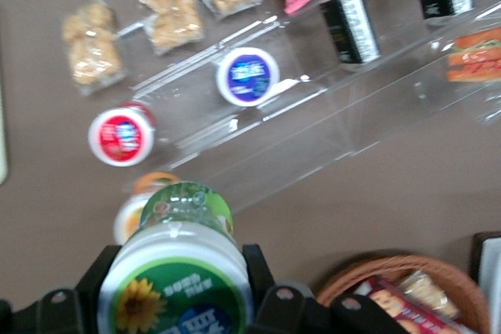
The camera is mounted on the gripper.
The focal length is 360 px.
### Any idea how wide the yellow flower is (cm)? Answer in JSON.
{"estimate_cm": 1.4}

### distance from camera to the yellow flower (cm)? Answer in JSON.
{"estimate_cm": 12.0}

